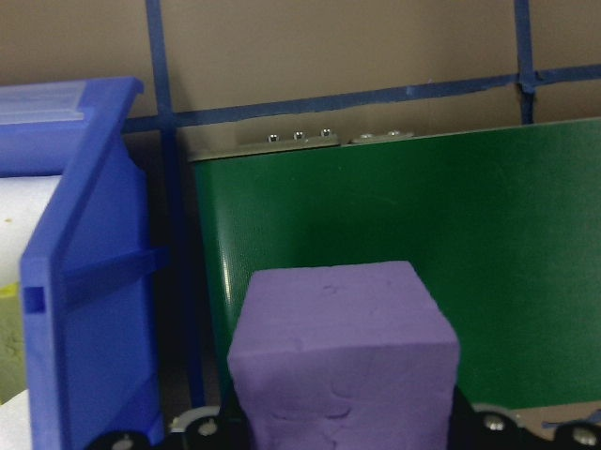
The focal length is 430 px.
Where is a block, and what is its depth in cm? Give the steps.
Pixel: (345, 361)
Endpoints: (228, 355), (458, 355)
Apparent size = 458 - 228 = 230 px
True size ≈ 6.2 cm
Distance = focal length × true size / apparent size = 430 × 6.2 / 230 = 11.6 cm
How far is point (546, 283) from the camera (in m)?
0.219
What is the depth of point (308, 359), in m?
0.119
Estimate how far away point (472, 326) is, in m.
0.219
